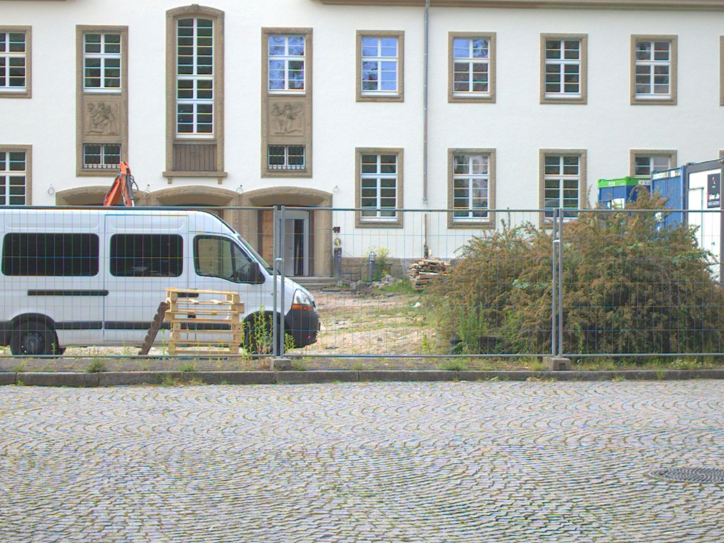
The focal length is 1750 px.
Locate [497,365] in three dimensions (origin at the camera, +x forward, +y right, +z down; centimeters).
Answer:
(2153, 167, 116)

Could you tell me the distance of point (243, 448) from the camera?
1315cm

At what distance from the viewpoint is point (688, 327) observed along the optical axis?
22.6 meters

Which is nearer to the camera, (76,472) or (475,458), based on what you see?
(76,472)

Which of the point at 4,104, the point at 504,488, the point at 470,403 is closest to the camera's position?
the point at 504,488

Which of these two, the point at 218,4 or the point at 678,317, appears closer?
the point at 678,317

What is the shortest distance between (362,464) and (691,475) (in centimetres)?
225

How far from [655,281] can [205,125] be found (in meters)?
34.2

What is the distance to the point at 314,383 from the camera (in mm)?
19877

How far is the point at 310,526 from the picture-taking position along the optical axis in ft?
31.4

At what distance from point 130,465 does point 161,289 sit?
1491cm

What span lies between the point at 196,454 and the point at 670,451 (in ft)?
11.4

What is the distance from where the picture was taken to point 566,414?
15.4 metres

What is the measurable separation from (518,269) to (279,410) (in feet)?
29.2

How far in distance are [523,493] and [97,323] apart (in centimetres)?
1679

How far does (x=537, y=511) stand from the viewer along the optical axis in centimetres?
1019

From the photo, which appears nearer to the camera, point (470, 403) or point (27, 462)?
point (27, 462)

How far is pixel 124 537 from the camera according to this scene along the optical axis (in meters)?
9.14

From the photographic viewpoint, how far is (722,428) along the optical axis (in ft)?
47.4

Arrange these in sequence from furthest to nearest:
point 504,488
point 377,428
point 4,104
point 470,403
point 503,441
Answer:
point 4,104 > point 470,403 > point 377,428 > point 503,441 > point 504,488

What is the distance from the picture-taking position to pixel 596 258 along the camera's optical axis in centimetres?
2326

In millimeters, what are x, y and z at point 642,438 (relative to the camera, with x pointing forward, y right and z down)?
(13681, 2201, 1299)

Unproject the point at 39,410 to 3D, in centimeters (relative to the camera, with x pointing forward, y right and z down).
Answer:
(1541, -284, 122)
